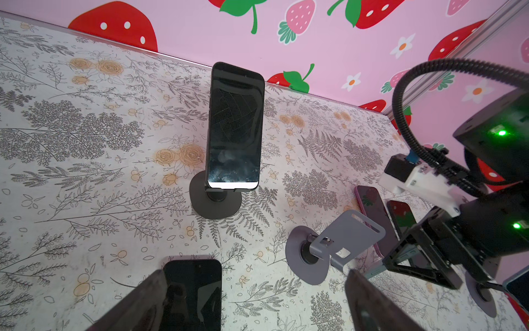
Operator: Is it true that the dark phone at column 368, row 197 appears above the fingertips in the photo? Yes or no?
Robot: Yes.
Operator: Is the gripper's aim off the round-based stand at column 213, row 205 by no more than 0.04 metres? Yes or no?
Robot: No
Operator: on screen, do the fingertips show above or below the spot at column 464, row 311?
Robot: The fingertips appear above the spot at column 464, row 311 in the image.
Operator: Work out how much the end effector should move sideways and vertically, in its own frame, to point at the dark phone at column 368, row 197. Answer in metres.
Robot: It's 0.243 metres right and 0.143 metres down.
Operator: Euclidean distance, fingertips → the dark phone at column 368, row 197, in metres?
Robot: Looks like 0.395 metres.
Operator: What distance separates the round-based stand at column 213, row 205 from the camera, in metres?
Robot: Maybe 0.280 metres.
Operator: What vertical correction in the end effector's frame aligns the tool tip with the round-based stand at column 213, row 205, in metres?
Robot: Move the gripper 0.081 metres down.
